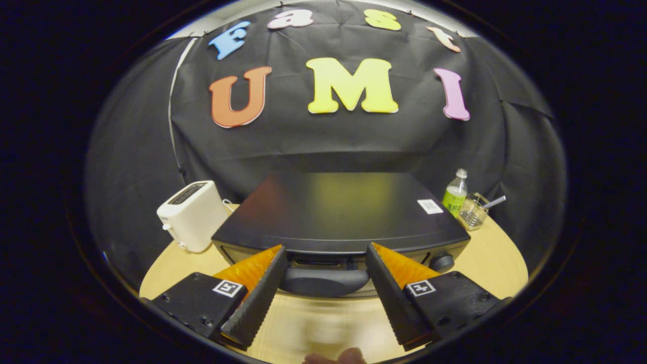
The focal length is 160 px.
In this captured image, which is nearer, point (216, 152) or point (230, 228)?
point (230, 228)

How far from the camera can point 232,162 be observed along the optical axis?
2.033ft

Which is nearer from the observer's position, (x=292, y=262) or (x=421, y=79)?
(x=292, y=262)

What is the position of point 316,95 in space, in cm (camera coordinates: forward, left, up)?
(53.4, 4.4, 38.8)

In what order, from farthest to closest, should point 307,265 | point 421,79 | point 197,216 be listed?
1. point 421,79
2. point 197,216
3. point 307,265

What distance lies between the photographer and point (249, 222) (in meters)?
0.194

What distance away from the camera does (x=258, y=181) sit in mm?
651

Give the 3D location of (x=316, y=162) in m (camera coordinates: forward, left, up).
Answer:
(0.621, 0.044, 0.099)

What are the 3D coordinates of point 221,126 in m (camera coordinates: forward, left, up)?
(0.562, 0.475, 0.295)

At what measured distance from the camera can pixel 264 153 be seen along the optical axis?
0.611 m

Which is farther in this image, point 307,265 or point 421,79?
point 421,79

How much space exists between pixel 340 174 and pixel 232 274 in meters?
0.290

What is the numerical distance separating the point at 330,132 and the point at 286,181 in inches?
13.85

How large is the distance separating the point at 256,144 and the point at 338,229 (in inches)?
22.51

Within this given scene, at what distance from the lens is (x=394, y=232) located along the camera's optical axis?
0.164 metres

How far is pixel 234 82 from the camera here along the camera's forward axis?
49.1 cm

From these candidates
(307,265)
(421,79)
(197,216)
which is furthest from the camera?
(421,79)

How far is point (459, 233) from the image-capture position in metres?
0.140

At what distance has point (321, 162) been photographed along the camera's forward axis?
0.620 meters

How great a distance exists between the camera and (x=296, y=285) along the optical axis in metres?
0.123

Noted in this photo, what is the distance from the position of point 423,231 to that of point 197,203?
493mm

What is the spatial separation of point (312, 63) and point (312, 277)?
0.749 meters

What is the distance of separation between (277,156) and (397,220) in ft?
1.794
